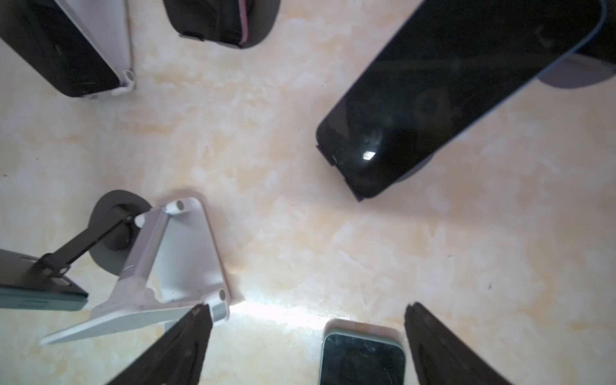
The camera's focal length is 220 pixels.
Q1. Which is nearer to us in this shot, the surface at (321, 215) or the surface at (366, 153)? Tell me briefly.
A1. I'd say the surface at (366, 153).

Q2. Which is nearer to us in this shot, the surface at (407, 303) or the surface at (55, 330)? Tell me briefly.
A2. I'd say the surface at (407, 303).

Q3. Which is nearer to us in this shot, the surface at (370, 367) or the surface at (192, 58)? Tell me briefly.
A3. I'd say the surface at (370, 367).

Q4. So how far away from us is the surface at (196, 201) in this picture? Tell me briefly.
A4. Around 21 cm.

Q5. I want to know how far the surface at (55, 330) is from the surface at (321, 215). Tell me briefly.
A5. roughly 32 cm

